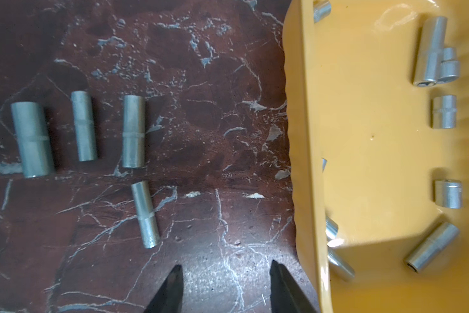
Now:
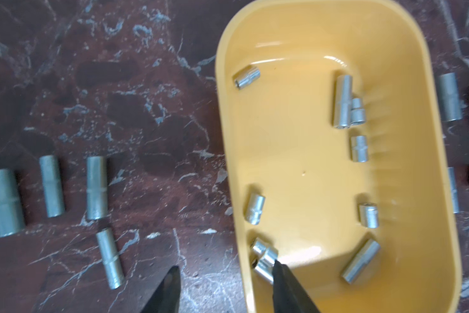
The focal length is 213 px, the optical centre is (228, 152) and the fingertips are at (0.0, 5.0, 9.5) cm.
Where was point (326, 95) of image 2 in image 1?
[408, 43]
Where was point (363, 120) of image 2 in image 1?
[456, 75]
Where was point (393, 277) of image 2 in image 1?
out of view
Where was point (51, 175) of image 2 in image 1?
[84, 113]
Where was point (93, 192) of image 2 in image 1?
[130, 137]
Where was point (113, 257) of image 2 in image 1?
[149, 214]
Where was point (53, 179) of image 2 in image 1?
[86, 119]
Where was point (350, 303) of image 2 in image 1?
[414, 295]
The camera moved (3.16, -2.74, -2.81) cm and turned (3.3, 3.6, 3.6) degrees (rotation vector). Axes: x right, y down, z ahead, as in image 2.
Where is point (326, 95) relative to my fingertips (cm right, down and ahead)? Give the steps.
Match in image 1: (408, 43)
Lens distortion: small
With the camera's turn undone = (408, 43) rotated by (-3.3, -3.6, -3.6) degrees = (376, 53)
Shift in x = 376 - 326 = 50 px
Pixels from centre = 376 - 228 = 148 px
Depth = (focal length * move right - pixels from centre * move ahead) / shift = (213 * 3.16 - 148 * (-2.81)) / 50 = (673.08 - (-415.88)) / 50 = 1088.96 / 50 = 21.8 cm
Right of the camera ≈ 10.1 cm
Down from the camera ≈ -5.5 cm
Offset = (right, down, depth) - fingertips = (10.1, -5.5, 21.8) - (0.0, 5.0, 9.5) = (10.1, -10.5, 12.3) cm
Would the fingertips close on that exact spot? no
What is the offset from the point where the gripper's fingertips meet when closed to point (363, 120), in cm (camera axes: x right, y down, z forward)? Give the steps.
Match in image 1: (456, 75)
Lens distortion: small
With the camera's turn undone = (456, 75) rotated by (-3.3, -3.6, -3.6) degrees = (421, 80)
Shift in x = 421 - 363 = 58 px
Pixels from centre = 421 - 228 = 193 px
Depth = (focal length * move right - pixels from centre * move ahead) / shift = (213 * 3.16 - 193 * (-2.81)) / 58 = (673.08 - (-542.33)) / 58 = 1215.41 / 58 = 21.0 cm
Right of the camera ≈ 13.4 cm
Down from the camera ≈ -3.0 cm
Offset = (right, down, depth) - fingertips = (13.4, -3.0, 21.0) - (0.0, 5.0, 9.5) = (13.4, -8.0, 11.5) cm
Would the fingertips close on that exact spot? no
